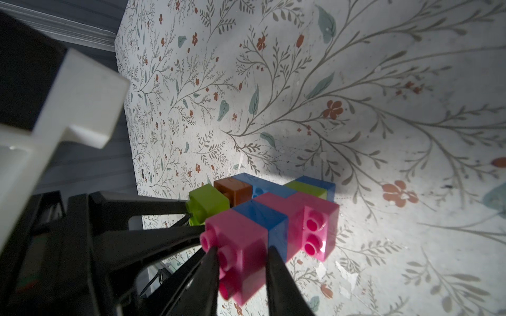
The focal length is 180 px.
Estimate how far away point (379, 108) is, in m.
0.130
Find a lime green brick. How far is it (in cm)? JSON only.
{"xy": [208, 202], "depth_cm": 13.4}
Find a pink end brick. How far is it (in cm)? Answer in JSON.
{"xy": [320, 210], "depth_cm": 11.4}
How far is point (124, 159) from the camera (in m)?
0.651
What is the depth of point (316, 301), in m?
0.187
